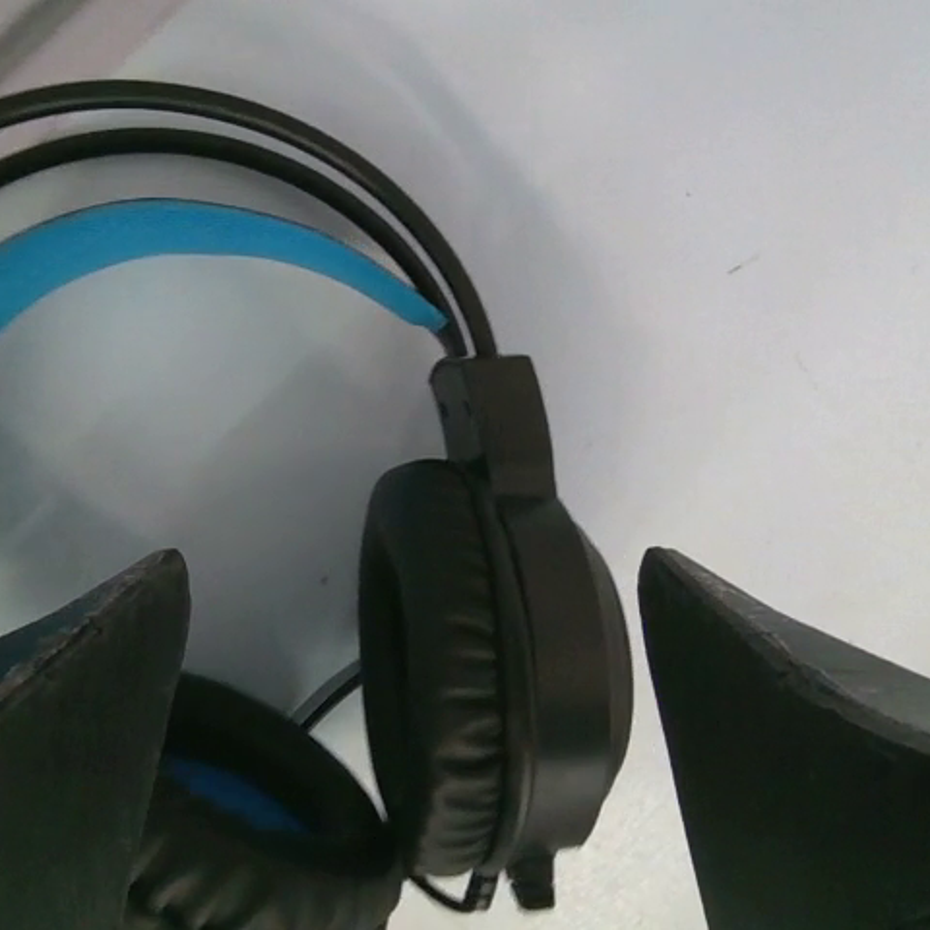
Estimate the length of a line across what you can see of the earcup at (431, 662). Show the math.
True size ~ 9.7 cm
Endpoints: (416, 462), (447, 875)
Size in the image = sqrt((447 - 416)**2 + (875 - 462)**2) = 414 px
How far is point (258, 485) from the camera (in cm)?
24.9
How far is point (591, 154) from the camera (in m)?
0.248
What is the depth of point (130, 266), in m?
0.228
